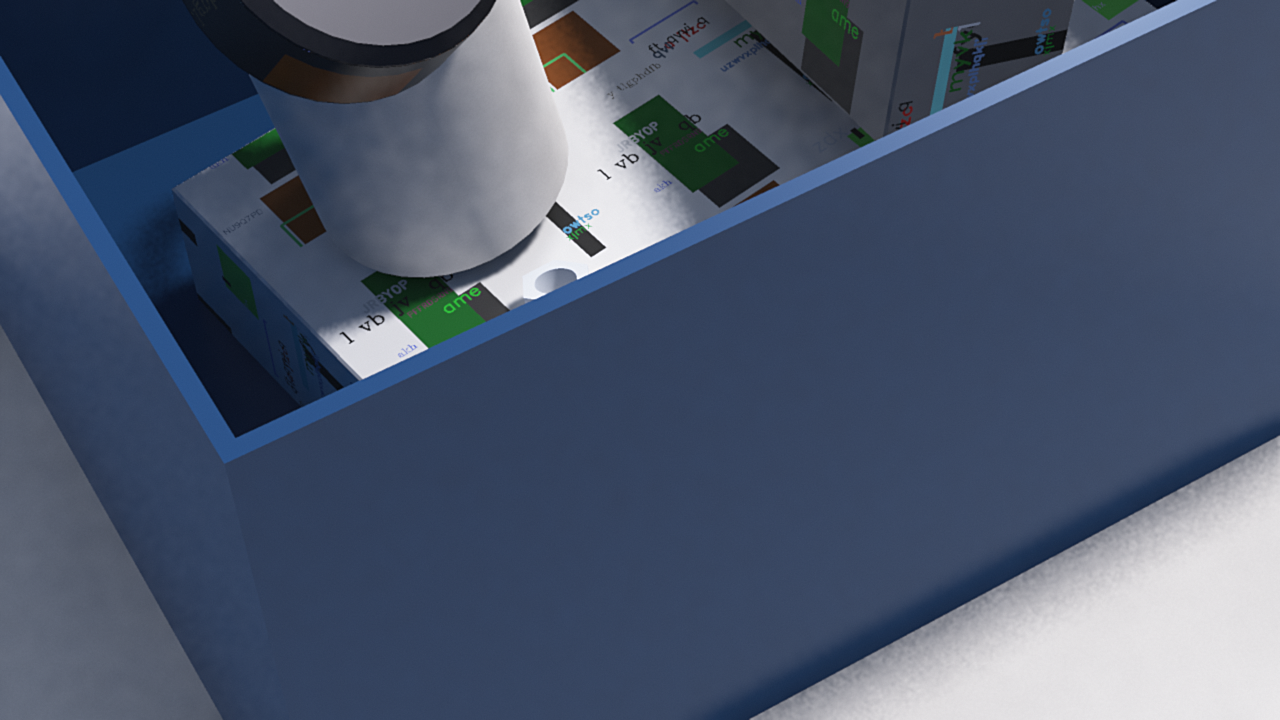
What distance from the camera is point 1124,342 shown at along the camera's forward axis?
69.9cm

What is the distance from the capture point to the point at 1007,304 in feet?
2.135

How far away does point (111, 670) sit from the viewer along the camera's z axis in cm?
75.4

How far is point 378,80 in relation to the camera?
2.157 ft

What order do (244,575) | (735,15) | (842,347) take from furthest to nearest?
(735,15) → (842,347) → (244,575)

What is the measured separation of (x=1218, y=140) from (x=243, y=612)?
268 mm

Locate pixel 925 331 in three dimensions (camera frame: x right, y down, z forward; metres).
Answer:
(0.071, -0.007, 0.639)

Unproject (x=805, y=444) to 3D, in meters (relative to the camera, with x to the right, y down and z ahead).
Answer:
(0.041, 0.021, 0.646)

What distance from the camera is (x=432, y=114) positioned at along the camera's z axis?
70.6 cm

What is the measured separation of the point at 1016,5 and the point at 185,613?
287 millimetres

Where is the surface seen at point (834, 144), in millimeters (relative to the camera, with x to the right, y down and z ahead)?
(60, -66, 796)

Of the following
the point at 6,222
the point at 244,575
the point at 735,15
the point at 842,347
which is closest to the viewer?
the point at 244,575

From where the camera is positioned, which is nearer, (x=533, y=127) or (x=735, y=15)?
(x=533, y=127)

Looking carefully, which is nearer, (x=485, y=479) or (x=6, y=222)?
(x=485, y=479)

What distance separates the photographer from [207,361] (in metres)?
0.820

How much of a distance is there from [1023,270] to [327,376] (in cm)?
22.7

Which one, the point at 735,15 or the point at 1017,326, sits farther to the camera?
the point at 735,15

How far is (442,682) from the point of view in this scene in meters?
0.634

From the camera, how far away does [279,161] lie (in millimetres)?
797

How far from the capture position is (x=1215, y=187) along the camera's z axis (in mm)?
665

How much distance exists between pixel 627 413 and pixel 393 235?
0.571ft

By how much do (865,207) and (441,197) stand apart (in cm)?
18.2

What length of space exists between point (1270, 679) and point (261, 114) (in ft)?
1.261
